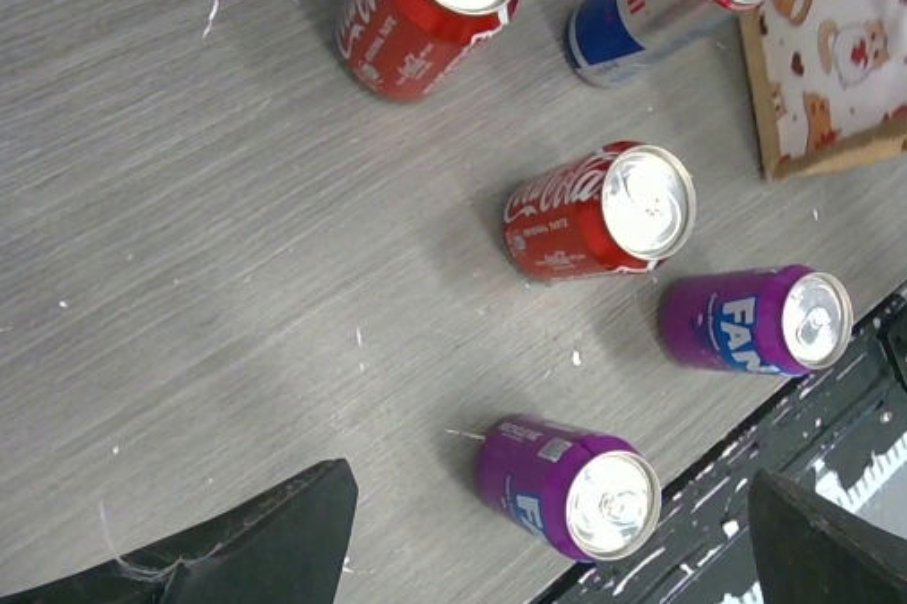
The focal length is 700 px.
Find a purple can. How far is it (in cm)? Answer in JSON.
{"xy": [569, 486], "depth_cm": 33.2}
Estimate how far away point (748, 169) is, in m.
0.507
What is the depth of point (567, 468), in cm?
33.7
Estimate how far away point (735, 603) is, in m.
0.533
